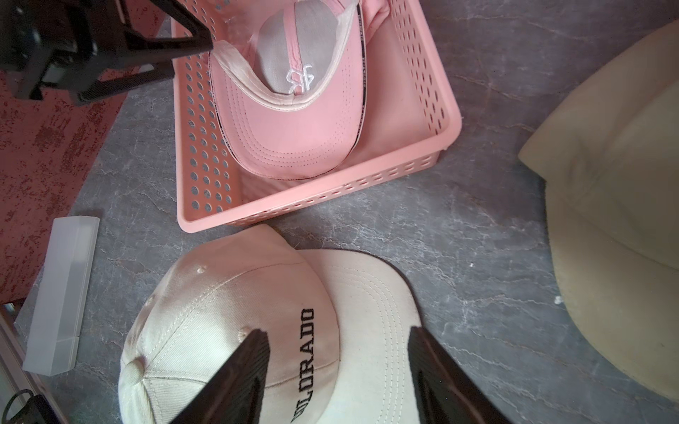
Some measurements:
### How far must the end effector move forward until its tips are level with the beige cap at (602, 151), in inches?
The beige cap at (602, 151): 3.8 inches.

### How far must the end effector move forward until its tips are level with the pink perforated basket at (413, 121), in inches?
The pink perforated basket at (413, 121): 7.9 inches.

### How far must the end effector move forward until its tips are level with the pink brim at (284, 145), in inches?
The pink brim at (284, 145): 8.5 inches.

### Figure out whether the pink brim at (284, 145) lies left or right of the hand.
For the pink brim at (284, 145), it's left.

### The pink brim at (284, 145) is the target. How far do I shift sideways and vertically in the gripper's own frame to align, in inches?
In the end effector's frame, pointing the fingers straight at the pink brim at (284, 145) calls for a shift of 2.4 inches to the left and 1.0 inches up.

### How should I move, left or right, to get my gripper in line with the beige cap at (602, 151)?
Hmm, right.

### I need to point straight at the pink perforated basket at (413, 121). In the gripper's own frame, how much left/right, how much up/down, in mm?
It's 80 millimetres to the right and 52 millimetres up.

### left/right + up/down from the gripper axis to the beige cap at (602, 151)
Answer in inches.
To center the beige cap at (602, 151) on the tool axis, the gripper moves 7.0 inches to the right and 1.9 inches up.

